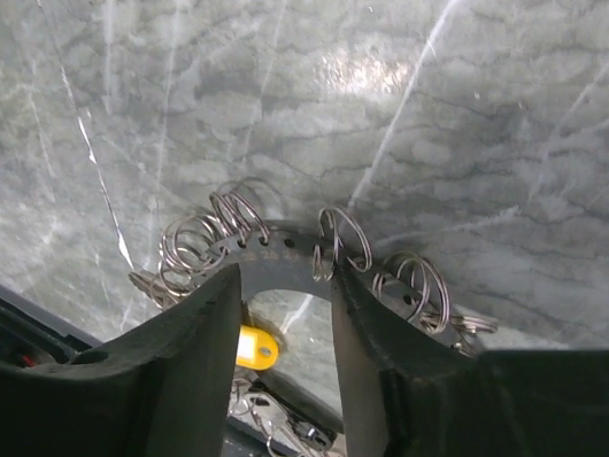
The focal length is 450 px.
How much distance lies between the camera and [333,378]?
0.664 feet

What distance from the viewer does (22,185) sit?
259 millimetres

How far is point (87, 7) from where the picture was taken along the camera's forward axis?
15.4 centimetres

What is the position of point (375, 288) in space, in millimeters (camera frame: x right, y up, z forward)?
(23, -20, 150)

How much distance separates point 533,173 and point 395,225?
4.2 cm

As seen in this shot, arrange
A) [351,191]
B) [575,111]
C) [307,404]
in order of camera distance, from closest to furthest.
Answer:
1. [575,111]
2. [351,191]
3. [307,404]

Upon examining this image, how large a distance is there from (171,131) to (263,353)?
0.352ft

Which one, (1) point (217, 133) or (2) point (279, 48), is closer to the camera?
(2) point (279, 48)

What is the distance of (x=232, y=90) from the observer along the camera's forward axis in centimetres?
14.1

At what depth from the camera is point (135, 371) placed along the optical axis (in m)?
0.064

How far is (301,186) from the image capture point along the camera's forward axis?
14.9 centimetres

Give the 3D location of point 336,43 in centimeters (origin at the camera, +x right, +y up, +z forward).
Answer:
(0.8, 4.8, 11.6)

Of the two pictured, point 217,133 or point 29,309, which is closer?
point 217,133

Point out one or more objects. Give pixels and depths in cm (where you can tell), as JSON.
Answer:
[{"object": "keyring", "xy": [283, 256]}, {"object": "yellow tag", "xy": [257, 348], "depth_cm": 20.5}]

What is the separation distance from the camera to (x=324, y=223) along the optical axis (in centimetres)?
15.3

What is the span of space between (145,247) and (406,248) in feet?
0.455

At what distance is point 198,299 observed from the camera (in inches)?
4.38

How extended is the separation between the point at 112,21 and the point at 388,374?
150 millimetres
